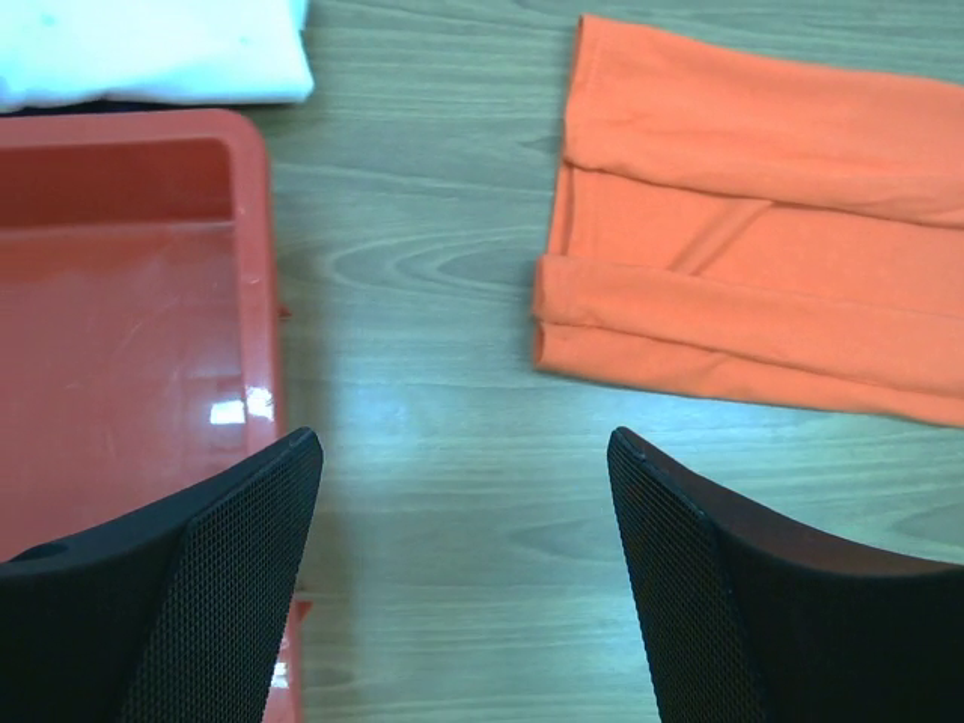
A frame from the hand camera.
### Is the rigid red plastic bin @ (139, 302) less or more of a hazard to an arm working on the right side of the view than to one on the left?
Less.

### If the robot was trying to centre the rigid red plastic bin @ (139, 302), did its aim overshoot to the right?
Yes.

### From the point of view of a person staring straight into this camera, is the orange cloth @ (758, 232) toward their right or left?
Left.

